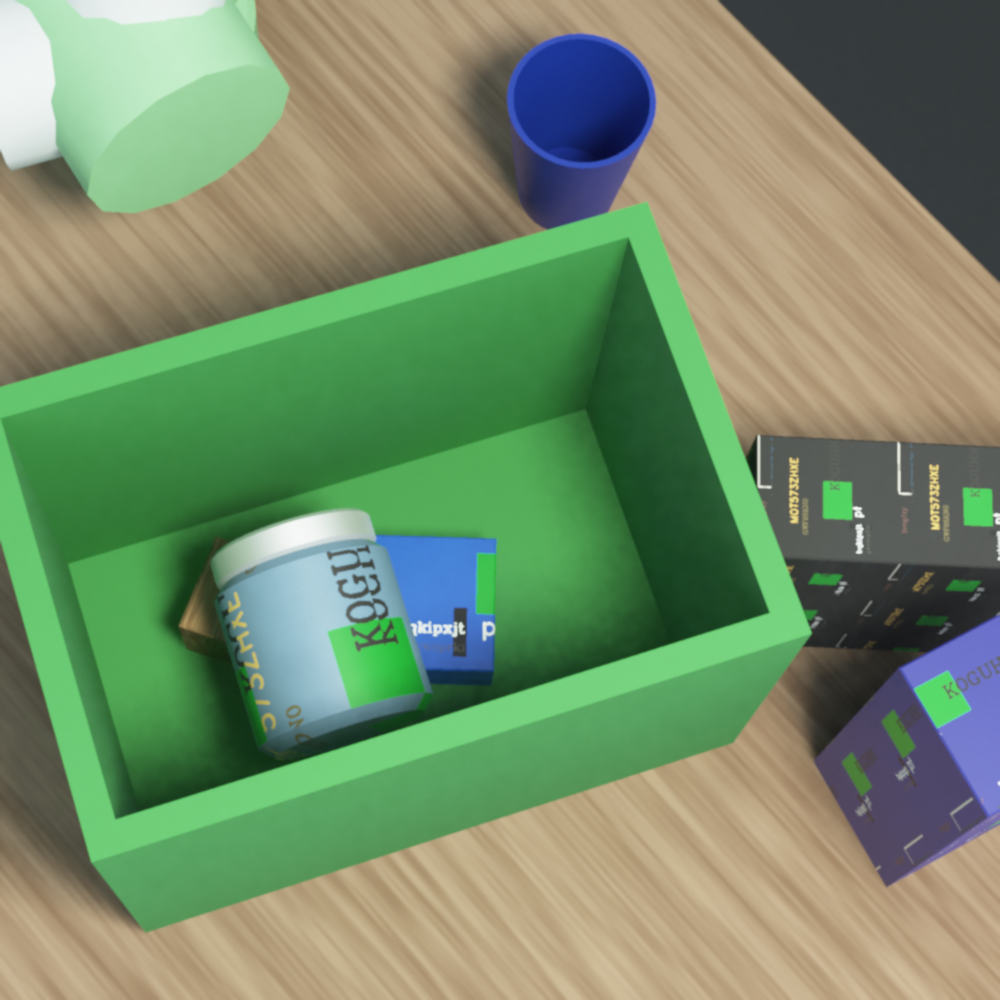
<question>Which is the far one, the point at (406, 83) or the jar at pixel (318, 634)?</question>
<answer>The point at (406, 83)</answer>
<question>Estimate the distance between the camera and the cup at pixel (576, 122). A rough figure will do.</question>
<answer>Approx. 1.22 metres</answer>
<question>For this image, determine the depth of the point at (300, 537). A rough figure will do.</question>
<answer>Approx. 1.04 metres</answer>
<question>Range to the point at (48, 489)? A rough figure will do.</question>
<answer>Approx. 1.05 metres</answer>
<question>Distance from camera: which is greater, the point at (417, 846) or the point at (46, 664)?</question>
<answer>The point at (417, 846)</answer>
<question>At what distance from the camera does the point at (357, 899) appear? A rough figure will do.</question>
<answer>Approx. 1.12 metres</answer>
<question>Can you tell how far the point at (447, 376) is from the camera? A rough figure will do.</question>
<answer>Approx. 1.08 metres</answer>
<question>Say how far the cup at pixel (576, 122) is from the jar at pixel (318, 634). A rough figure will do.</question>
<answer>Approx. 0.34 metres</answer>
